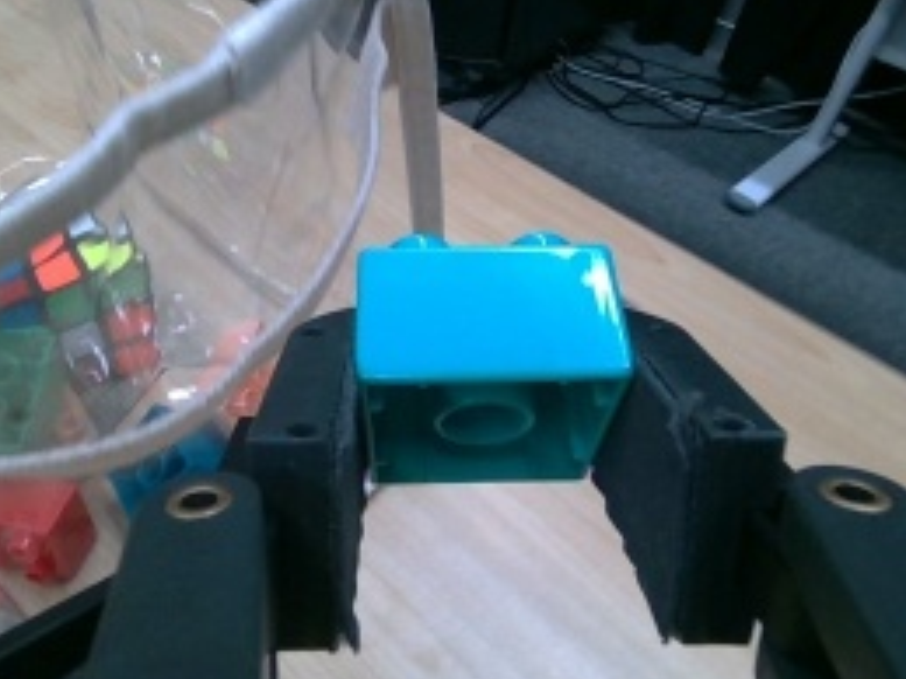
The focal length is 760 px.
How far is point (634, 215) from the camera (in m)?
1.53
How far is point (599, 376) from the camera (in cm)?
7.8
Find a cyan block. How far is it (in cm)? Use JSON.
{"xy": [494, 341], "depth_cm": 7.8}
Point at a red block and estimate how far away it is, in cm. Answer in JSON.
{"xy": [26, 516], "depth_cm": 23.4}
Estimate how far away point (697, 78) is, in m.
1.96
